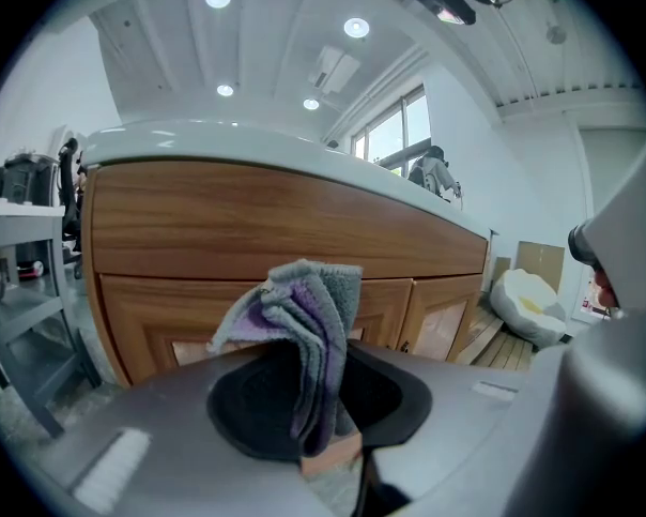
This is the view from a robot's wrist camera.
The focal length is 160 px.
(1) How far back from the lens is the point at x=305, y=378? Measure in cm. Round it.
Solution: around 8 cm
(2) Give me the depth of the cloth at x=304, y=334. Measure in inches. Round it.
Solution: around 3 in
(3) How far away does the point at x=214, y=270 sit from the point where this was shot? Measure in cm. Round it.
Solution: around 9 cm
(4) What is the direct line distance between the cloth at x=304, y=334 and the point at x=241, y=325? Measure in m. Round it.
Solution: around 0.03 m
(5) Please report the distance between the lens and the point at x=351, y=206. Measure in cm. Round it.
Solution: around 12 cm
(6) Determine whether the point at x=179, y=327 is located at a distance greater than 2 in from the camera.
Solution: yep
